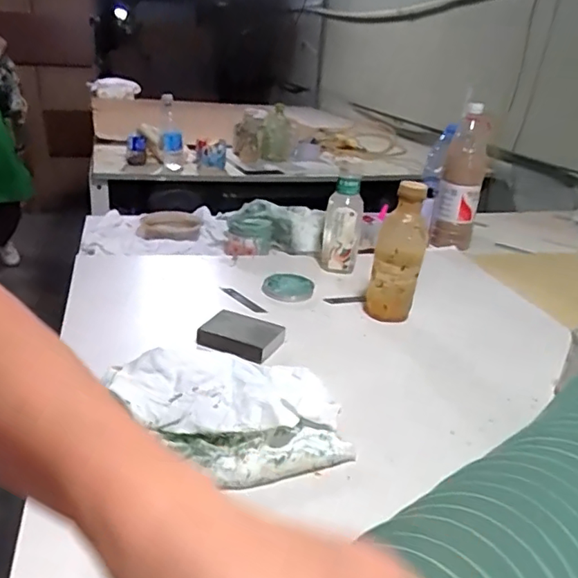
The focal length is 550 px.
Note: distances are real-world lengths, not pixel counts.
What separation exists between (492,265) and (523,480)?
764 millimetres

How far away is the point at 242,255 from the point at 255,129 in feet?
3.085

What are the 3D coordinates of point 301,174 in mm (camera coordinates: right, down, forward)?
(39, -366, 1762)

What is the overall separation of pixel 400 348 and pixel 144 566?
62.6 centimetres

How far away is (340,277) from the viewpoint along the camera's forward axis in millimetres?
965

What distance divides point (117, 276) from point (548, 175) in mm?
1401

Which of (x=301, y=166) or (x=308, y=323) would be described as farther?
(x=301, y=166)

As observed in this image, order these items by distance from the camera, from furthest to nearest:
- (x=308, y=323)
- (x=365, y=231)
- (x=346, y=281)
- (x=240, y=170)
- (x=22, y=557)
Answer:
1. (x=240, y=170)
2. (x=365, y=231)
3. (x=346, y=281)
4. (x=308, y=323)
5. (x=22, y=557)

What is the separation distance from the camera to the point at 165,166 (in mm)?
1695

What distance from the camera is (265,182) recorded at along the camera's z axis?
1725 mm

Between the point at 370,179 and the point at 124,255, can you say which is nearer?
the point at 124,255

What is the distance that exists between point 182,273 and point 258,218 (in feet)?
0.648

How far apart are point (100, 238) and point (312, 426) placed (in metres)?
0.669

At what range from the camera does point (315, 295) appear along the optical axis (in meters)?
0.898

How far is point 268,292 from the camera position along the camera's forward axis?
2.878 feet

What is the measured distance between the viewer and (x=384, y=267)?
2.643 ft

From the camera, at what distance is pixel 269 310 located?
84.1 centimetres

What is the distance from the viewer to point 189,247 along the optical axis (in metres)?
1.083

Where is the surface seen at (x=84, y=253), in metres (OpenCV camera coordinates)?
(-0.382, -0.067, 1.031)

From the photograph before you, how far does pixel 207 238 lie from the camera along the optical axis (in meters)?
1.145

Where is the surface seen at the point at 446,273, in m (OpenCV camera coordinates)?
(0.291, -0.029, 1.015)

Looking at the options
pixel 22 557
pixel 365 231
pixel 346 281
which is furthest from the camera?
pixel 365 231

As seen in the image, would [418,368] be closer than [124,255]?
Yes
